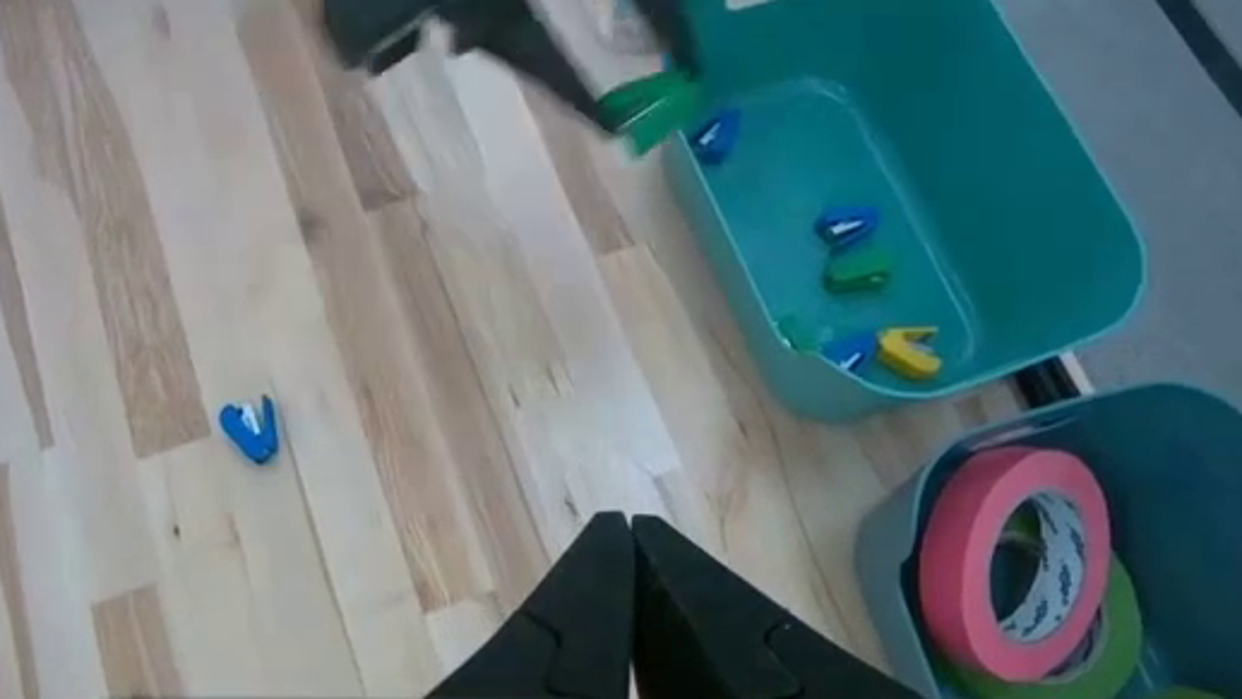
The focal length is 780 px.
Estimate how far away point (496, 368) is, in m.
0.492
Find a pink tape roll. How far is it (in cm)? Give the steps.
Position in the image: (1017, 647)
Edge pixels: (1001, 677), (1026, 448)
Span in pixels = √((1026 − 1001)² + (677 − 448)²) = 230 px
Physical span ≈ 11.6 cm
Depth = focal length × physical span ÷ span in pixels = 780 × 11.6 ÷ 230 = 39.3 cm
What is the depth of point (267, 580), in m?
0.450
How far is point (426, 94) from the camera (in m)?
0.547
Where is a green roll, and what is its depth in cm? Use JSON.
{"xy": [1096, 671], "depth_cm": 42.4}
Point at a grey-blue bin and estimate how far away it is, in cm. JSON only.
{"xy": [1214, 529], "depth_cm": 39.9}
